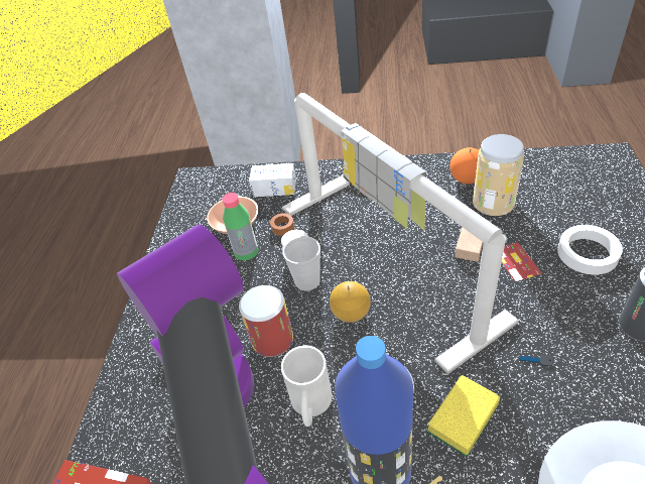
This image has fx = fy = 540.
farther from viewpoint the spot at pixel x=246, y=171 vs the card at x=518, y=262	The spot at pixel x=246, y=171.
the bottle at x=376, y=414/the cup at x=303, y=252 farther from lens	The cup.
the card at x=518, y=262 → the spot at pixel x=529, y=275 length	35 mm.
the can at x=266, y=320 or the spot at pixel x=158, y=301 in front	The spot at pixel x=158, y=301.
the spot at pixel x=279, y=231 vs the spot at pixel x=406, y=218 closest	The spot at pixel x=406, y=218.
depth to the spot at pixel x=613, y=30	2283 mm.
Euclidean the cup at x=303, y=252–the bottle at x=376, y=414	482 mm.
